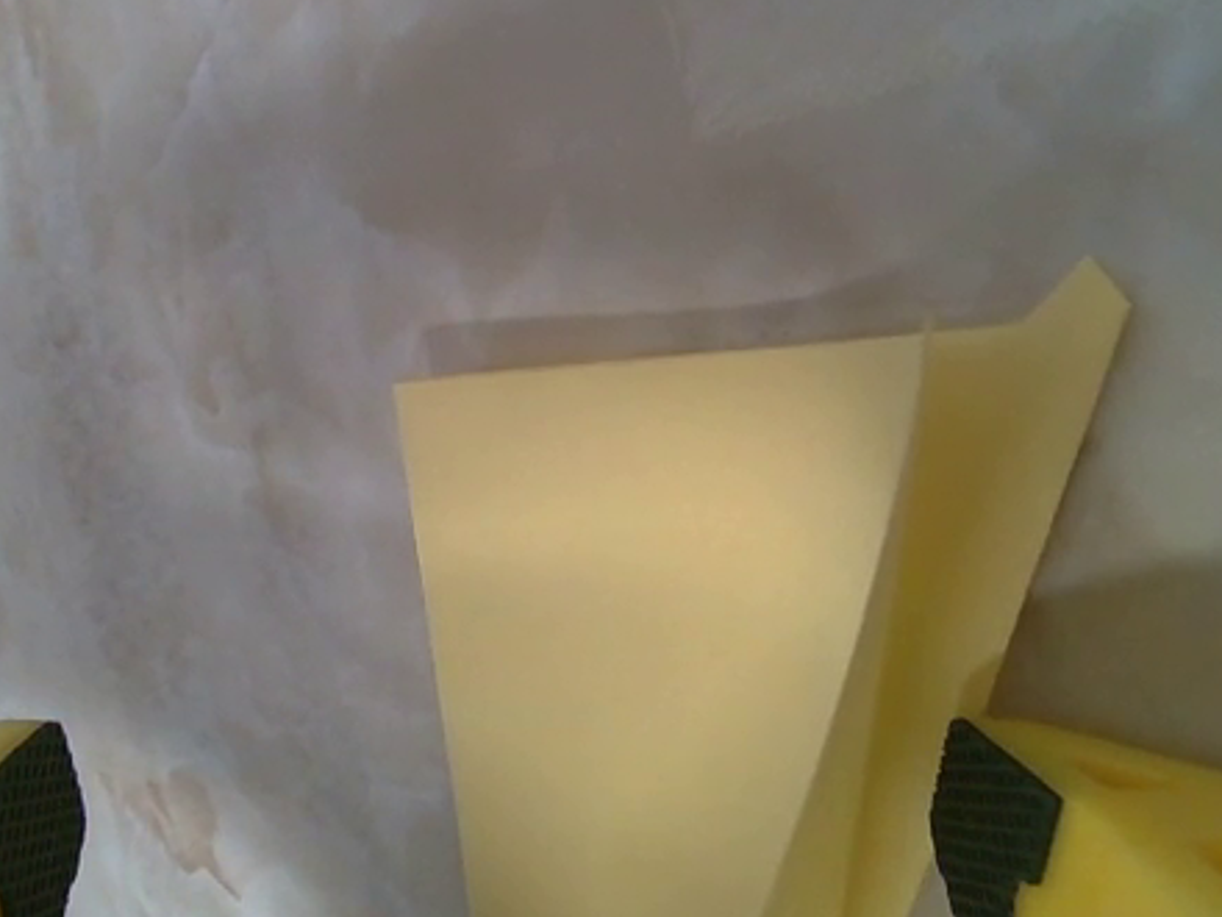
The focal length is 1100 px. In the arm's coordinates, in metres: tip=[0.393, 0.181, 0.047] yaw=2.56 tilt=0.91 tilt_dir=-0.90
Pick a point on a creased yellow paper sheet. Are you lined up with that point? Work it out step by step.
Creased yellow paper sheet: at (729, 579)
Spot straight below the gripper: (756, 658)
Offset right in the image ≈ -0.004 m
Offset up in the image ≈ 0.008 m
Image right, in the arm's axes = (cos(yaw), sin(yaw)) = (cos(2.56), sin(2.56)) = (-0.836, 0.549)
Image up, in the arm's axes = (-sin(yaw), cos(yaw)) = (-0.549, -0.836)
Move = offset right * image right + offset up * image up = -0.004 * (-0.836, 0.549) + 0.008 * (-0.549, -0.836) = (-0.001, -0.009) m
New position = tip + move = (0.393, 0.181) + (-0.001, -0.009) = (0.392, 0.172) m
Length of the move = sqrt((-0.001)^2 + (-0.009)^2) = 0.009 m
Lined up (within 0.02 m)? 0.009 < 0.02, so yes
